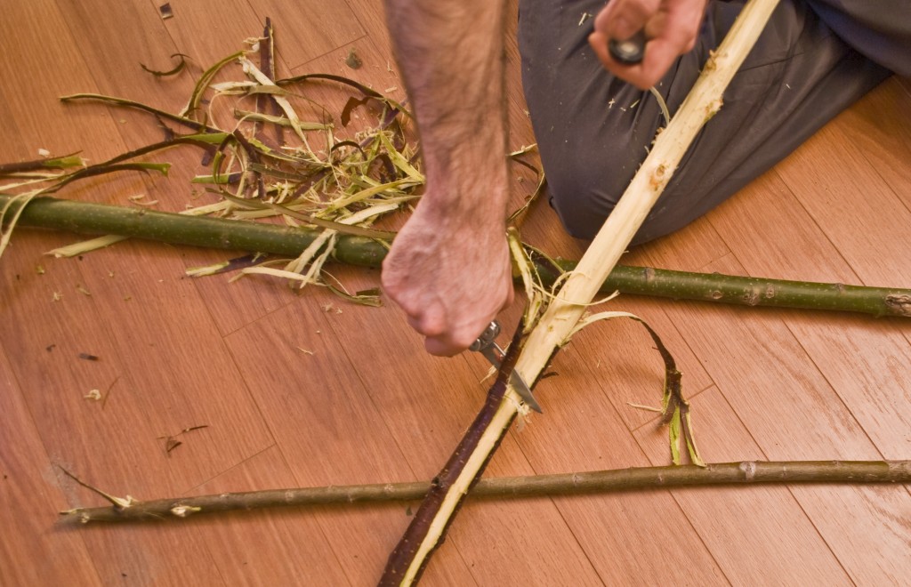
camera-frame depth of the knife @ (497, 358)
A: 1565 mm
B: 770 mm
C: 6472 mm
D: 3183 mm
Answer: B
